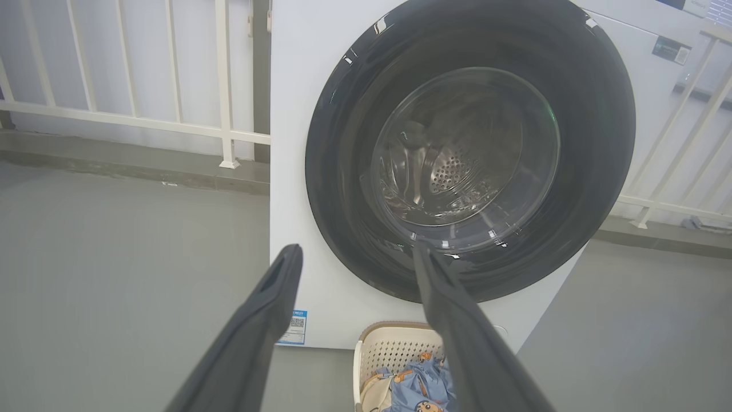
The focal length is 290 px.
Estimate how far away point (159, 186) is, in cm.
116.3
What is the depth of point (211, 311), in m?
0.68
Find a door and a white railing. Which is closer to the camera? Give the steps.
Door: at (595, 143), depth ≈ 39.2 cm
White railing: at (176, 126), depth ≈ 108.1 cm
Comparison: 39.2 < 108.1
Closer: door
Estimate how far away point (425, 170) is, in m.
0.48
